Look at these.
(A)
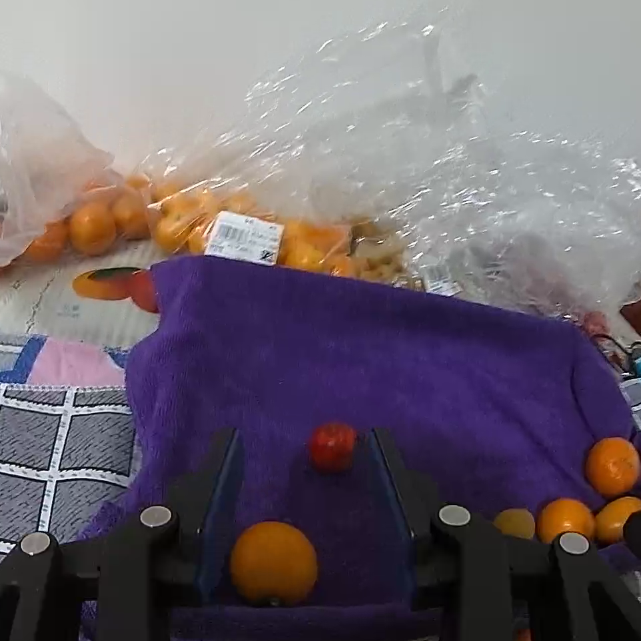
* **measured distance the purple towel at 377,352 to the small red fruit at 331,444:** 4.0 inches.
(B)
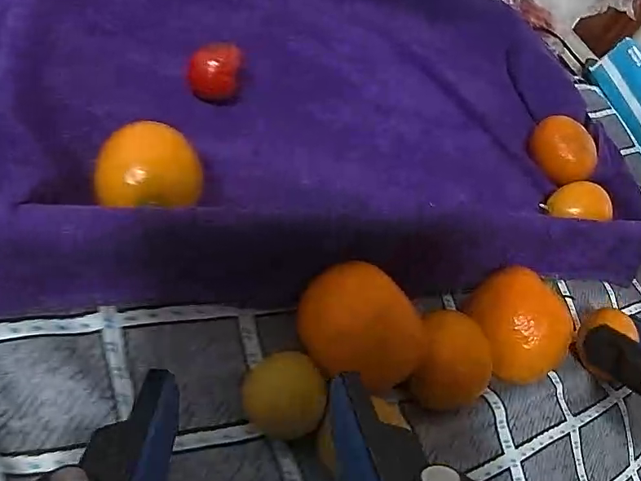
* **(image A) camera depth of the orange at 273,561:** 5.0 inches.
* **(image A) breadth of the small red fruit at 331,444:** 0.8 inches.
